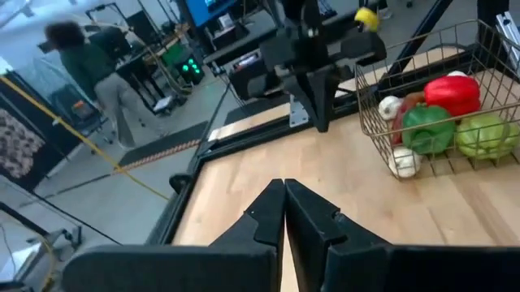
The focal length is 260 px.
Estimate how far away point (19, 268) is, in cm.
223.3
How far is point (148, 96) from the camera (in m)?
4.752
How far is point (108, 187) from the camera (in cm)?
321.6
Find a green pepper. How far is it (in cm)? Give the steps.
Location: (486, 137)
Opposite edges: (487, 113), (487, 158)
Span in pixels = 158 - 113 = 45 px
Physical span ≈ 6.7 cm
Depth = focal length * physical span / span in pixels = 260 * 6.7 / 45 = 38.7 cm
